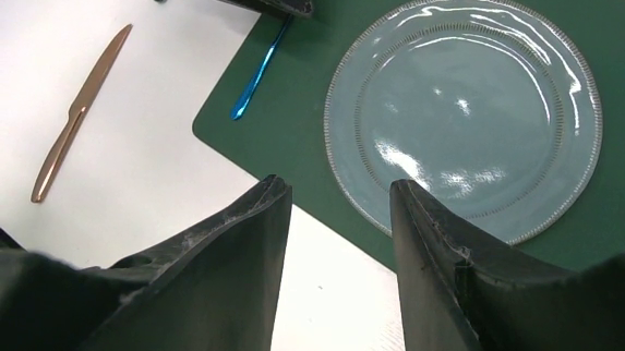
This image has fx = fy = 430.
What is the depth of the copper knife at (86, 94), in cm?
46.8
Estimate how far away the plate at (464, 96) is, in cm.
34.9
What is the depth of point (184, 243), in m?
0.08
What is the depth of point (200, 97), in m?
0.44
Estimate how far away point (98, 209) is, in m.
0.44
